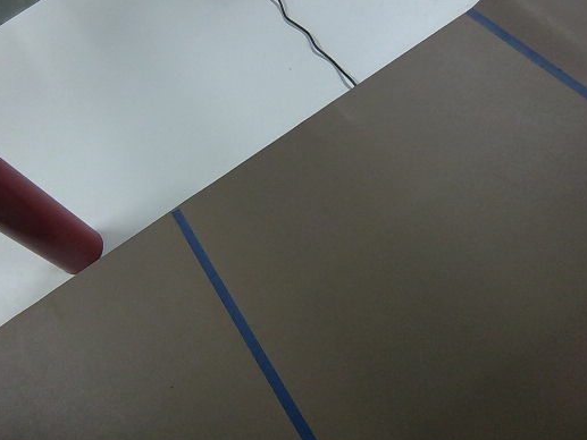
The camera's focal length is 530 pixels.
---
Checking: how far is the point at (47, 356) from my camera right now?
20.6 inches

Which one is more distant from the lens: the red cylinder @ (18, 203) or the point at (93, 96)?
the point at (93, 96)

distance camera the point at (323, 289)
19.1 inches

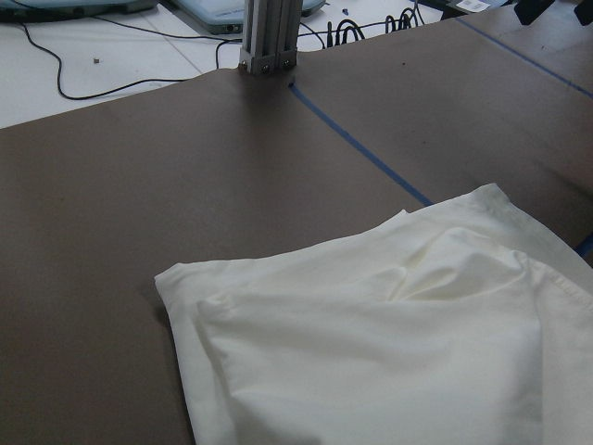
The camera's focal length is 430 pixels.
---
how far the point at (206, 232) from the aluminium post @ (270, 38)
10.3 inches

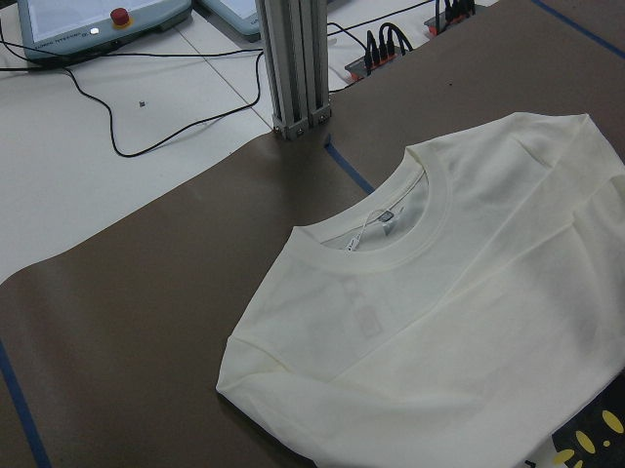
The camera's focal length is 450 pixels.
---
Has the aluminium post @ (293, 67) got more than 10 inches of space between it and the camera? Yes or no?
yes

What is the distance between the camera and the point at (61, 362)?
16.8 inches

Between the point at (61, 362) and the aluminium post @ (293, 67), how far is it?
14.3 inches

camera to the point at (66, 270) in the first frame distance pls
27.4 inches

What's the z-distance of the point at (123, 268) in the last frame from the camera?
18.6 inches

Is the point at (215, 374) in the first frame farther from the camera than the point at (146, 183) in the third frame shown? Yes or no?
no

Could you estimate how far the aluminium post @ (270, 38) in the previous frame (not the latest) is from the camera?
19.3 inches

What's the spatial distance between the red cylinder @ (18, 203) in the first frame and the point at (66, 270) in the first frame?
5.3 inches

